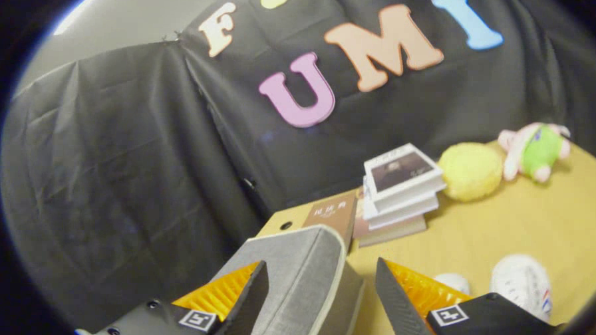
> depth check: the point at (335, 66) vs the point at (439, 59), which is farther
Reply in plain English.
The point at (335, 66) lies farther out.
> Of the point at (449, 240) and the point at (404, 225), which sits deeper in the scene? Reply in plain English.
That would be the point at (404, 225).
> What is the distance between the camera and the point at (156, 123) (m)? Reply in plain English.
Looks like 0.870 m.
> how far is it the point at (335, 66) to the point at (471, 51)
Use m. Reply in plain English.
It comes to 0.557 m.
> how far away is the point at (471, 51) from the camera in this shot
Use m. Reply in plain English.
Maybe 0.496 m.
